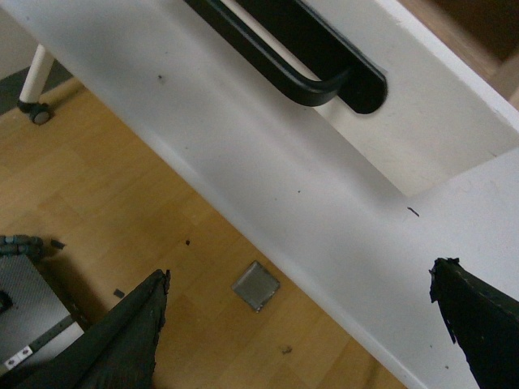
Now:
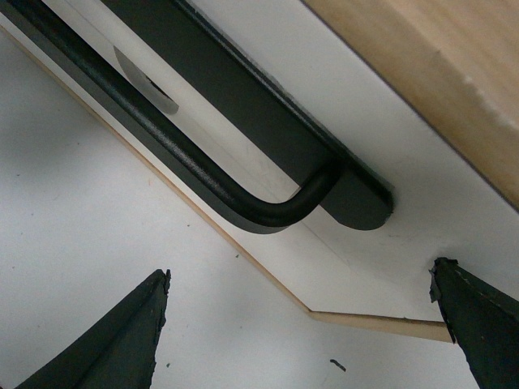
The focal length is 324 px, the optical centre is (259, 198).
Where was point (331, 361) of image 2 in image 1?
[408, 208]
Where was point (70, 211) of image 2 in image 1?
[230, 93]
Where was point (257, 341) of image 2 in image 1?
[356, 188]
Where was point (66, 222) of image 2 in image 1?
[228, 99]
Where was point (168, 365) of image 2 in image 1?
[299, 192]
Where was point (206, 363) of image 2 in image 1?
[323, 195]
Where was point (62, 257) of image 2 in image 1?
[227, 119]
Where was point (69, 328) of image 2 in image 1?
[236, 161]
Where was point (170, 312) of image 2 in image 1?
[298, 161]
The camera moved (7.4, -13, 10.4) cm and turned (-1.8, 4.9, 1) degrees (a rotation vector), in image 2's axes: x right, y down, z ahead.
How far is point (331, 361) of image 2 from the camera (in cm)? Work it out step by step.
Same point in image 1: (408, 208)
Lens distortion: small
Corrected for the turn = (408, 208) rotated by (1.8, -4.9, -1) degrees = (376, 195)
Parallax in y = 195 - 361 = -166 px
Pixels from centre = 195 - 198 = -3 px
Depth = (focal length × move down - pixels from centre × move ahead) / parallax = (324 × (-13) - (-3) × 10.4) / (-166) = (-4212 - (-31.2)) / (-166) = -4180.8 / (-166) = 25.2 cm
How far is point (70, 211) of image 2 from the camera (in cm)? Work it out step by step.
Same point in image 1: (230, 93)
Lens distortion: small
Corrected for the turn = (230, 93) rotated by (1.8, -4.9, -1) degrees = (199, 81)
Parallax in y = 81 - 211 = -130 px
Pixels from centre = 81 - 198 = -117 px
Depth = (focal length × move down - pixels from centre × move ahead) / parallax = (324 × (-13) - (-117) × 10.4) / (-130) = (-4212 - (-1216.8)) / (-130) = -2995.2 / (-130) = 23.0 cm
